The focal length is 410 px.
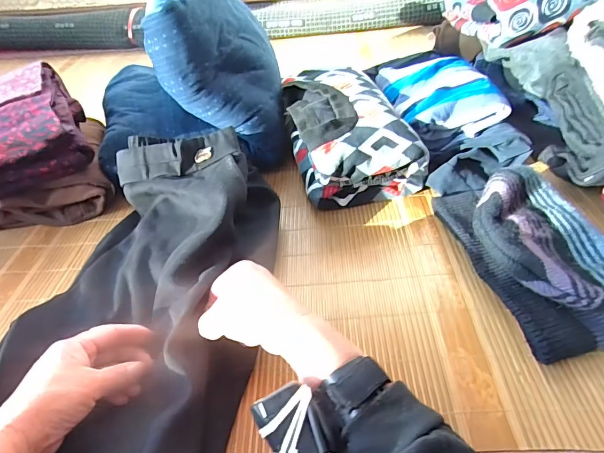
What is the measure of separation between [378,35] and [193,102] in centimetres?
71.4

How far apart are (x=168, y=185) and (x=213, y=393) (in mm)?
249

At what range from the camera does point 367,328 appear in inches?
16.05

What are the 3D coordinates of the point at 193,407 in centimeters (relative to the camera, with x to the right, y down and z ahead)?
(-8.4, 14.0, 31.5)

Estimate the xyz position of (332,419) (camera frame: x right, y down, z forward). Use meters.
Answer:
(0.021, 0.133, 0.280)

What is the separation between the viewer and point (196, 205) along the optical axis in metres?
0.47

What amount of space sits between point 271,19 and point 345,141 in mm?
747

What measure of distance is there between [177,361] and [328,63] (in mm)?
917

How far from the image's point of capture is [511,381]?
0.35 meters

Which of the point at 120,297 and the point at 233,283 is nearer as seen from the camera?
the point at 233,283

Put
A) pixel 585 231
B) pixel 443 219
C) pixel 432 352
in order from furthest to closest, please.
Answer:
pixel 443 219
pixel 585 231
pixel 432 352

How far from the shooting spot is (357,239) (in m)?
0.51

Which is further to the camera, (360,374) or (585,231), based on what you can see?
(585,231)

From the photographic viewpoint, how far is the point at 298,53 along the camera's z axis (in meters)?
1.08

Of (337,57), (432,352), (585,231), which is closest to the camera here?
(432,352)

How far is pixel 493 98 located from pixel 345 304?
347mm

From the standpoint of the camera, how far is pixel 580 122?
533 mm

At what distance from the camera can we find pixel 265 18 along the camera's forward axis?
3.580 ft

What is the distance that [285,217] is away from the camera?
560 millimetres

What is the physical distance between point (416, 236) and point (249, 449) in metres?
0.30

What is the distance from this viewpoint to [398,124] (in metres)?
0.53

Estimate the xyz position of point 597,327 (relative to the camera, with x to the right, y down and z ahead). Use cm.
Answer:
(25.7, 8.8, 35.5)

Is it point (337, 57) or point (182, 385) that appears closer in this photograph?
point (182, 385)
